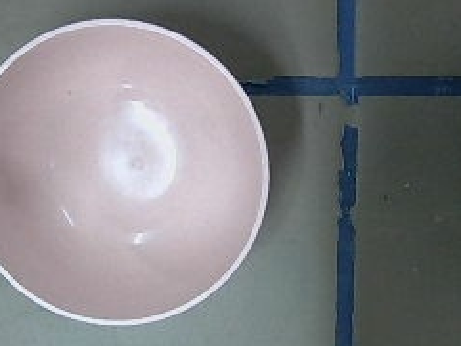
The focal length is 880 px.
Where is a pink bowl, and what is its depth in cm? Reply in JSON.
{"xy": [113, 171], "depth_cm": 48.7}
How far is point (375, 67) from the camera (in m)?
0.483
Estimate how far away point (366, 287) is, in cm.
50.0
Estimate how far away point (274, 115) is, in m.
0.488
